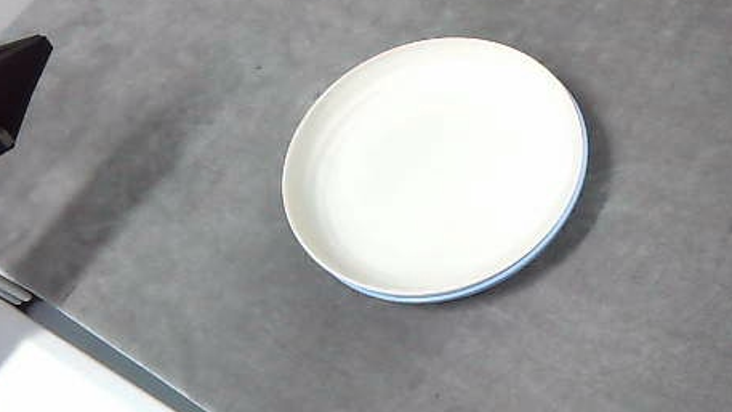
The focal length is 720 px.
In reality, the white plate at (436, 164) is 198 millimetres wide.
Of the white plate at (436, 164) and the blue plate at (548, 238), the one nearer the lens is the blue plate.
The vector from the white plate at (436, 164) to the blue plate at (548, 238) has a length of 111 millimetres.
